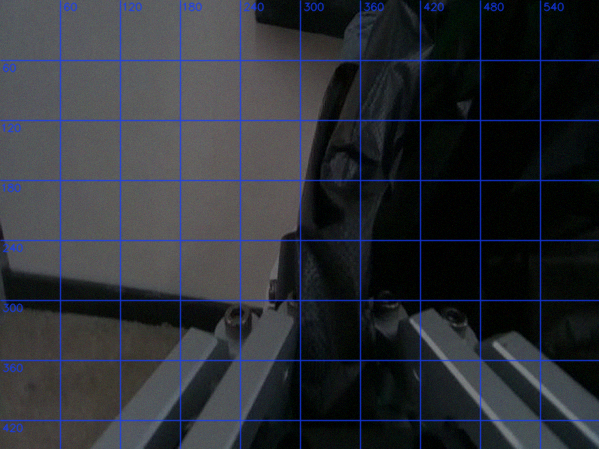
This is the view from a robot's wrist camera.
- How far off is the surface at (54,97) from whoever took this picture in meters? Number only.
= 0.441
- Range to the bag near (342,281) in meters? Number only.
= 0.092
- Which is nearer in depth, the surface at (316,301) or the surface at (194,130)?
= surface at (316,301)
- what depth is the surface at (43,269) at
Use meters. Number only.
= 0.524
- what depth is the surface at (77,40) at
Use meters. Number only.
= 0.419
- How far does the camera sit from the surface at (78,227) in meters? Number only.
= 0.503
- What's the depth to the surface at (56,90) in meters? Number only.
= 0.438
